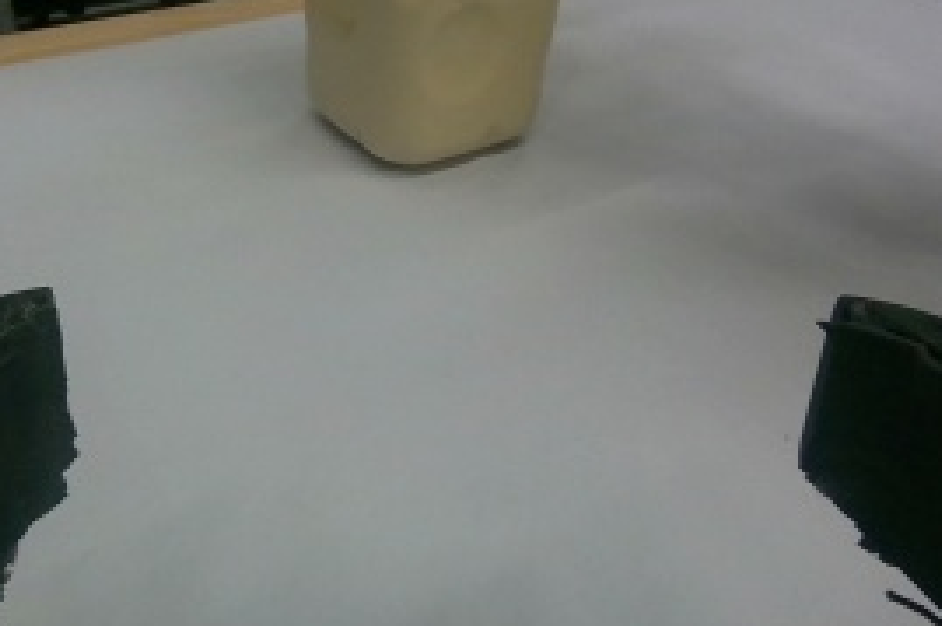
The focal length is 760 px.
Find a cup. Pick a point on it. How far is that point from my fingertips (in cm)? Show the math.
Where the fingertips would meet: at (429, 345), depth ≈ 11.4 cm
Cup: at (435, 8), depth ≈ 26.3 cm
Forward = object depth − fingertip depth = 26.3 − 11.4 = 14.9 cm
Right of the fingertips ≈ 1.5 cm
Down from the fingertips ≈ -10.7 cm
Straight-line distance = √(forward² + right² + down²) = √(14.9² + 1.5² + (-10.7)²) = 18.4 cm
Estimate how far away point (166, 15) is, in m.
0.486
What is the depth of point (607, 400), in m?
0.217
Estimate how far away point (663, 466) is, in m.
0.200
